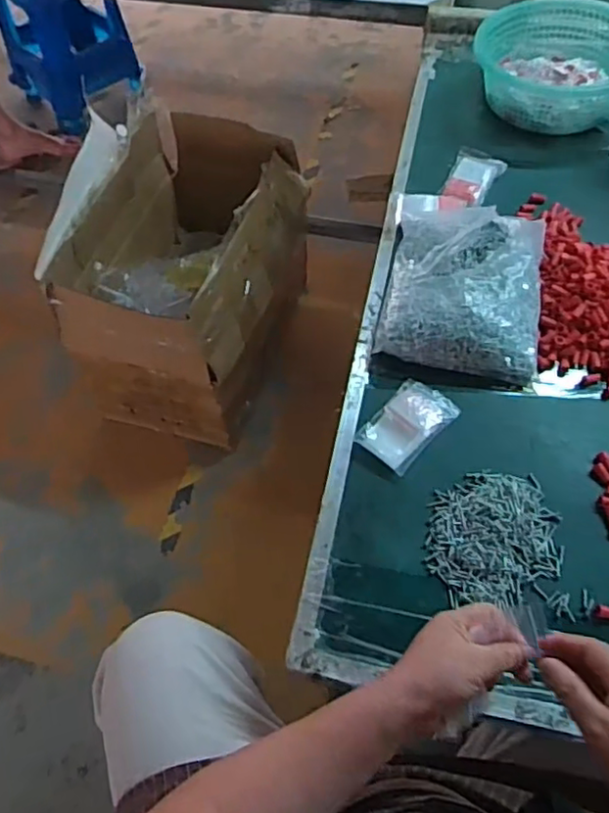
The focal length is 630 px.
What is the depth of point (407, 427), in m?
0.756
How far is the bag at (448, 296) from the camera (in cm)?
85.4
